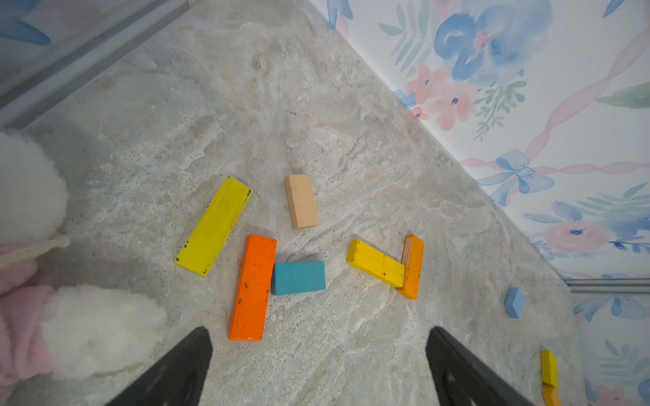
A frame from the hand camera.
Reading the objects left to right like words in a sentence, does the teal block seen at (296, 278) come before or after the lemon-yellow brick seen at (549, 362)?
before
To find the teal block seen at (296, 278) in the image after spotting the lemon-yellow brick seen at (549, 362), should I look left or right?
left
If a robot asked for the leftmost of the yellow block seen at (199, 251) and the bare wood block seen at (299, 186) picked the yellow block seen at (199, 251), did it make a mistake?
no
